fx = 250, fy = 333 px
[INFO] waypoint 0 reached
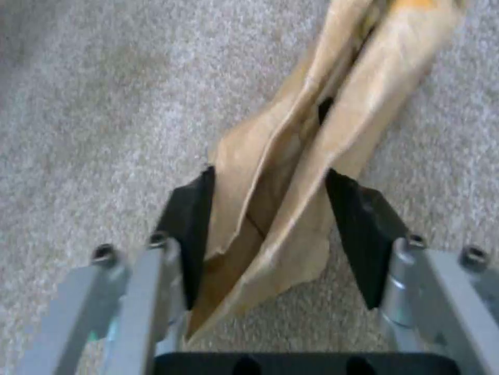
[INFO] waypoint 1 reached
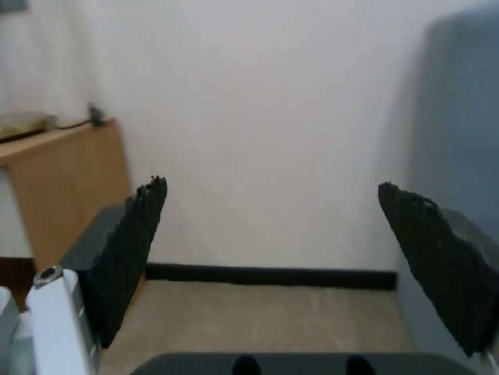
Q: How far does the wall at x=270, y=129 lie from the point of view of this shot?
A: 28.4 in.
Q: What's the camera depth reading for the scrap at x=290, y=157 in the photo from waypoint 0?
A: 5.5 in.
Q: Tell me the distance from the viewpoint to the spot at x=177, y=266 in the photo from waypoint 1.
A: 35.3 in.
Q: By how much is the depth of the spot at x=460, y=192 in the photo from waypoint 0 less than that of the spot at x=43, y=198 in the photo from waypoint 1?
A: 15.4 in.
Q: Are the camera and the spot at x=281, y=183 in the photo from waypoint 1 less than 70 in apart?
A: Yep.
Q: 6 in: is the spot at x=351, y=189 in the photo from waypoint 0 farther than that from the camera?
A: Nope.
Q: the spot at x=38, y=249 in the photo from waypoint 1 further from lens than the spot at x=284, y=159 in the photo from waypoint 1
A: Nope.
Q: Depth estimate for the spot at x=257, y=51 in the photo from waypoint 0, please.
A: 7.9 in.
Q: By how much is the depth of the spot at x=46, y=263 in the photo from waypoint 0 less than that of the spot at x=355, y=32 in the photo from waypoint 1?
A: 17.0 in.
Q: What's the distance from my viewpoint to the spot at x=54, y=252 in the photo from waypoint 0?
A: 7.5 in.
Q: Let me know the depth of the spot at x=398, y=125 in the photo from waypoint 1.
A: 26.2 in.
